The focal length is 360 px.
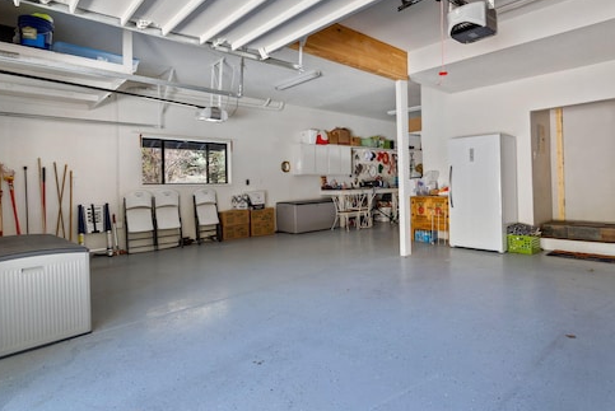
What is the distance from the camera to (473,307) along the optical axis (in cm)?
344

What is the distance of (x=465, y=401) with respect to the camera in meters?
2.02

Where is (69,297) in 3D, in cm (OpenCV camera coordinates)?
(-188, 71, 292)

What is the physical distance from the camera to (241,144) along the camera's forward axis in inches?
327

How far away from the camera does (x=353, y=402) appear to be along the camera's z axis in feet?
6.68

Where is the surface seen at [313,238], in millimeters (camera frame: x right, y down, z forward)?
(133, 685, 7779)

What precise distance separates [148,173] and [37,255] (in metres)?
4.60

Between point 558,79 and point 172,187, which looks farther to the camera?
point 172,187

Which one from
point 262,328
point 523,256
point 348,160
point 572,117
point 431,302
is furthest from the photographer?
point 348,160

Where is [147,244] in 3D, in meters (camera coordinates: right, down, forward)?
(-2.95, 0.71, 6.75)

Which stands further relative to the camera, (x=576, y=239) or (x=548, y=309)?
(x=576, y=239)

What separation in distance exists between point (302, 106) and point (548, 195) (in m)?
5.67

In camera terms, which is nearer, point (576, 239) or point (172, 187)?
point (576, 239)

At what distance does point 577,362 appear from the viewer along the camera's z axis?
7.89 ft

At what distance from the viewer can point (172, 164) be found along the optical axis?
7417 mm

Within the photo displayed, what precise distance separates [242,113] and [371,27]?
435cm

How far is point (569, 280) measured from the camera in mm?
4230

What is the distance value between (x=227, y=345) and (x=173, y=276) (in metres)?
2.35

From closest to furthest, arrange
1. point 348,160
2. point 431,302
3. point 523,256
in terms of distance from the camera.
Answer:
point 431,302 < point 523,256 < point 348,160

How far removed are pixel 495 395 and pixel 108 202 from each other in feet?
21.4

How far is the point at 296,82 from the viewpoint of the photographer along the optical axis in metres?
6.08

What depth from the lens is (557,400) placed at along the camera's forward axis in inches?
79.0

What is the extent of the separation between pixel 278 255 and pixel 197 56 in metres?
3.30
